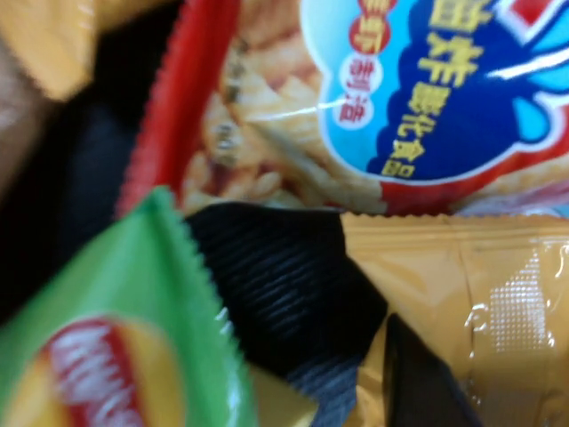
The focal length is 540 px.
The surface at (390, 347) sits 3.9 inches from the camera.
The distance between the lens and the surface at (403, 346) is 3.8 inches.
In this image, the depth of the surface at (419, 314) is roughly 4.1 inches.
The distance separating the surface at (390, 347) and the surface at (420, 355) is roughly 0.3 inches.
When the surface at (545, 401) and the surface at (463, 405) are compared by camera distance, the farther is the surface at (545, 401).
